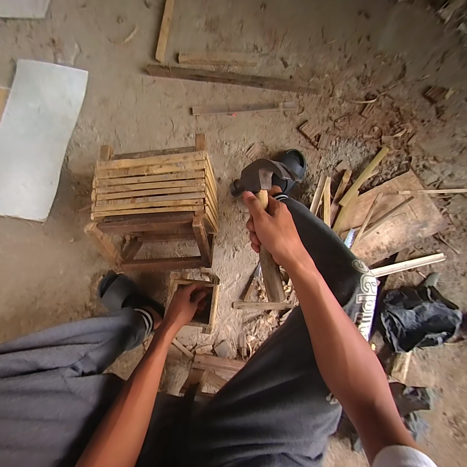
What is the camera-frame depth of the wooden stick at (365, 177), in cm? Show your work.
Edge pixels: (387, 147), (341, 206)
Actual size parallel to the image plane ≈ 26.7 cm
Size in the image = √((387 − 341)² + (206 − 147)²) = 75 px
Focal length ≈ 200 px
Distance from the camera = focal length × actual size ÷ size in the image = 200 × 26.7 ÷ 75 = 71.2 cm
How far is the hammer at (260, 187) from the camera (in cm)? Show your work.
Edge pixels: (286, 166), (269, 302)
Actual size parallel to the image plane ≈ 20.7 cm
Size in the image = √((286 − 269)² + (302 − 166)²) = 137 px
Distance from the camera = focal length × actual size ÷ size in the image = 200 × 20.7 ÷ 137 = 30.2 cm
